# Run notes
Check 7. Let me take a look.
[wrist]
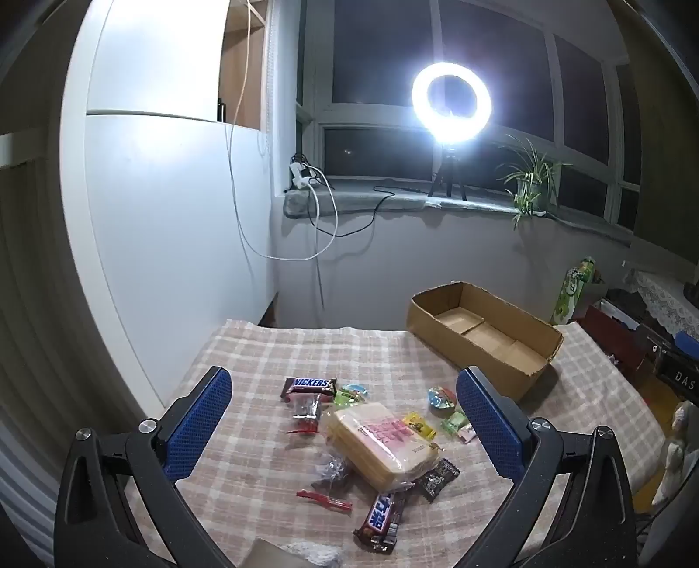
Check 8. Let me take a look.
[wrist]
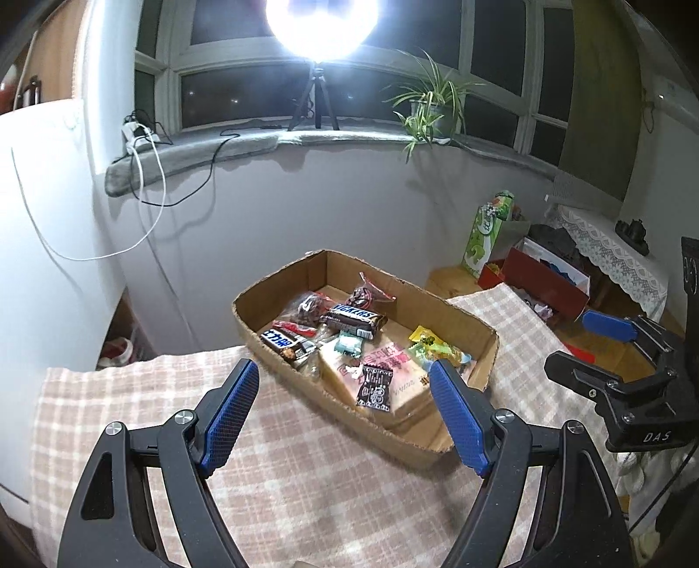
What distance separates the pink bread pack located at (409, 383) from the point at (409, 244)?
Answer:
The segment joining the pink bread pack located at (409, 383) and the point at (409, 244) has a length of 62.3 centimetres.
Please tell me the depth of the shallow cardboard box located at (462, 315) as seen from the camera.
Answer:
Relative to the camera, the shallow cardboard box located at (462, 315) sits at a depth of 27.8 centimetres.
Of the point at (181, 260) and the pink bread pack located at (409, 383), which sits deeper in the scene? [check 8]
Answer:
Comparing the pink bread pack located at (409, 383) and the point at (181, 260), the more distant object is the point at (181, 260).
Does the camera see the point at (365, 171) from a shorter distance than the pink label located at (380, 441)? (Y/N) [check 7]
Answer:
N
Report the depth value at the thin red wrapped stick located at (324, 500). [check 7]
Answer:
The distance from the camera to the thin red wrapped stick located at (324, 500) comes out to 19.5 centimetres.
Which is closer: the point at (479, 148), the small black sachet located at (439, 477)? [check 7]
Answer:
Weighing the point at (479, 148) against the small black sachet located at (439, 477) for camera distance, the nearer is the small black sachet located at (439, 477).
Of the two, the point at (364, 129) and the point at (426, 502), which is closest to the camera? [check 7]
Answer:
From the camera's viewpoint, the closer of the point at (364, 129) and the point at (426, 502) is the point at (426, 502).
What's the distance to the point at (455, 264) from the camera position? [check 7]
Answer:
The camera sees the point at (455, 264) at a depth of 80.3 centimetres.
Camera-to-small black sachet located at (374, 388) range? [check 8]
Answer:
From the look of it, the small black sachet located at (374, 388) is 20.5 centimetres from the camera.
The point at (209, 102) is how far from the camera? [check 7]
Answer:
The estimated depth of the point at (209, 102) from the camera is 34.4 centimetres.
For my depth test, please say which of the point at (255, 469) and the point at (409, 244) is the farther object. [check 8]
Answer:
In terms of distance to the camera, between the point at (255, 469) and the point at (409, 244) the larger belongs to the point at (409, 244).
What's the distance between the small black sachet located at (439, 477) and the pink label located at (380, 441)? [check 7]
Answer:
The segment joining the small black sachet located at (439, 477) and the pink label located at (380, 441) has a length of 8.3 centimetres.
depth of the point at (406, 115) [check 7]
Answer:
From the look of it, the point at (406, 115) is 121.8 centimetres from the camera.
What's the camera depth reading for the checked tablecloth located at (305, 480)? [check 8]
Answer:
The checked tablecloth located at (305, 480) sits 18.6 centimetres from the camera.
